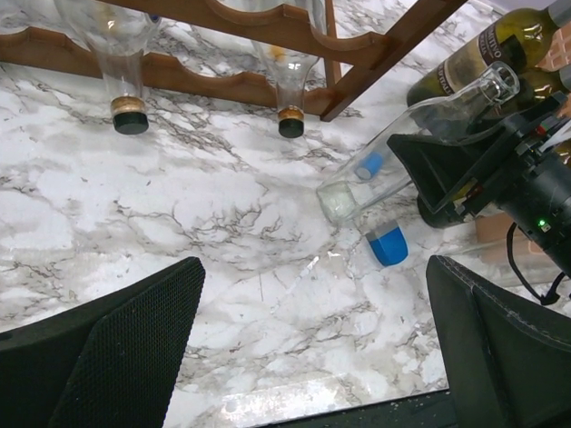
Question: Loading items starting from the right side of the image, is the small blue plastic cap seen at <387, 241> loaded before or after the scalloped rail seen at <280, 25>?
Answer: before

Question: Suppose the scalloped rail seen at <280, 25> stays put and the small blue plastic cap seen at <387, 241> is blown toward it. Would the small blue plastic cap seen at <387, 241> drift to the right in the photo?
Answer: no

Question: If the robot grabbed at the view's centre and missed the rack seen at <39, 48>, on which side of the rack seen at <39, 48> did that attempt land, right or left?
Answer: right

